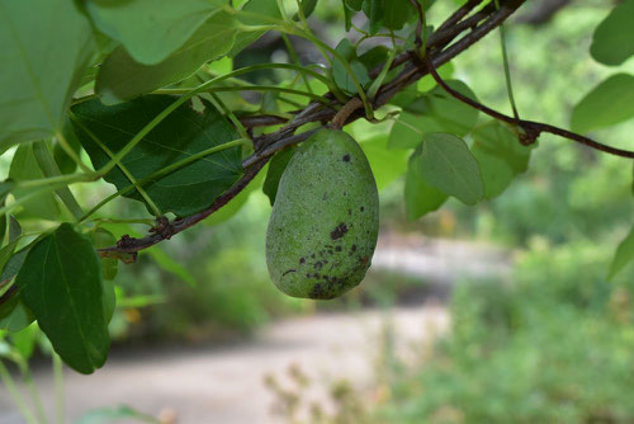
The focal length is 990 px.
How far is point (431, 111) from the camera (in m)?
0.551
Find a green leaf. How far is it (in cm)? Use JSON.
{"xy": [164, 150], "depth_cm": 44.8}
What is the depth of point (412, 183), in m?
0.588
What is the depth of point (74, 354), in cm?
39.0
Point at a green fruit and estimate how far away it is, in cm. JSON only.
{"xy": [323, 218], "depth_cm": 41.3}
